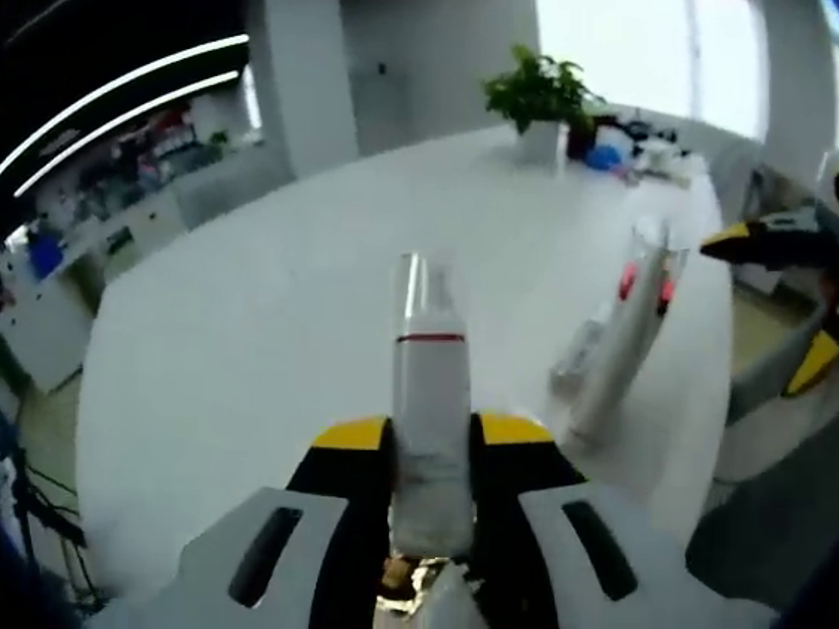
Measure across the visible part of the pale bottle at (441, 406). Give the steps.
True span ≈ 2.7 cm
Opposite edges: (392, 406), (470, 406)
Span in the image = 470 - 392 = 78 px
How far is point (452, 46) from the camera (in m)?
2.048
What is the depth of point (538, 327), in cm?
32.6
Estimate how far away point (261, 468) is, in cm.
21.7
